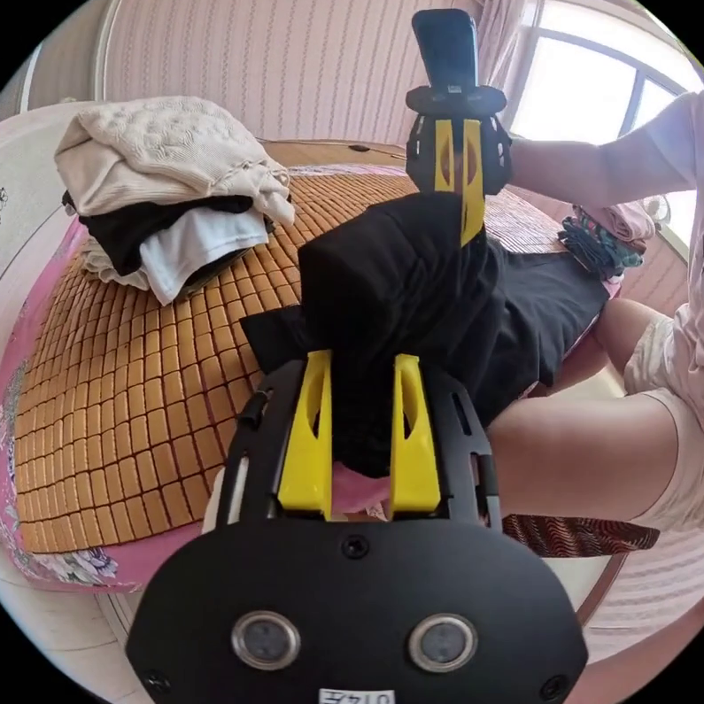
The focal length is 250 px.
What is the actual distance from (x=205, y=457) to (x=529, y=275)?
68.4cm

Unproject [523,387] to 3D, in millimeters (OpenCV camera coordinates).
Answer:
(206, 43, 254)

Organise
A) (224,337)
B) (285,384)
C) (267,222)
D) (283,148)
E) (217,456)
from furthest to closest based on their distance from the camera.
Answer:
(283,148), (267,222), (224,337), (217,456), (285,384)

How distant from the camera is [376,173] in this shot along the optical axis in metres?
0.891

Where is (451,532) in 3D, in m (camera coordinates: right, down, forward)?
(0.023, 0.043, 0.046)

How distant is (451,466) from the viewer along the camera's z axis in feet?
0.222

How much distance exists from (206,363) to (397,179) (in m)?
0.987

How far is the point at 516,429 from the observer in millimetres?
223

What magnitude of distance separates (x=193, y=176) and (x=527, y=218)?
1300mm

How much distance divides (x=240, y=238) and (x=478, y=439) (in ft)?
1.225

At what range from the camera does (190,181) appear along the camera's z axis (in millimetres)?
194

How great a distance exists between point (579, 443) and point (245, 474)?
29.1 centimetres

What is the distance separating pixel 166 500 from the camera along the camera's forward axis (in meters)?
0.168

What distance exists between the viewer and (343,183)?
0.729m

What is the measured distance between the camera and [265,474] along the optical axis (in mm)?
66

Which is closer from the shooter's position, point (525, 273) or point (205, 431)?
point (205, 431)

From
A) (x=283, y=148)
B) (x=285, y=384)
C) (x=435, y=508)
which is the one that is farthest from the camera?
(x=283, y=148)

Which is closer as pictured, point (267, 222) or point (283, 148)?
point (267, 222)

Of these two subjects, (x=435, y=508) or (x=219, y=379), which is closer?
(x=435, y=508)

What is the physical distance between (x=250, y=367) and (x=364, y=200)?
0.603 metres

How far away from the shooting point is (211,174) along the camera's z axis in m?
0.207

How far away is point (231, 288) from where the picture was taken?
33.6 cm

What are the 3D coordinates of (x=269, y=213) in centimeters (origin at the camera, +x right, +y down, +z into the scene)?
(-12.9, -21.2, 33.9)
